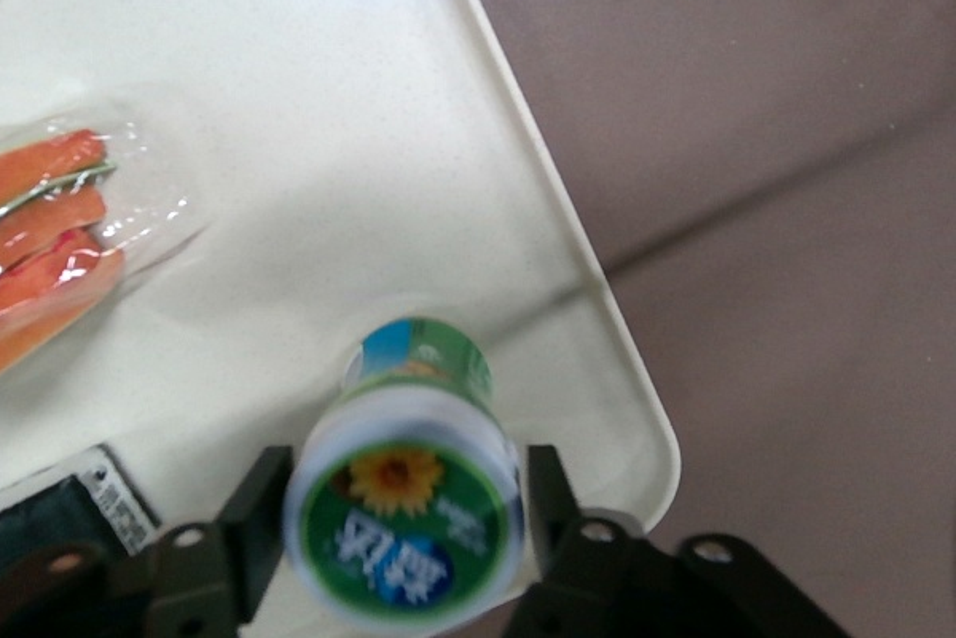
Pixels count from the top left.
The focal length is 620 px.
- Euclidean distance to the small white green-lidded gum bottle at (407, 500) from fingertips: 0.022m
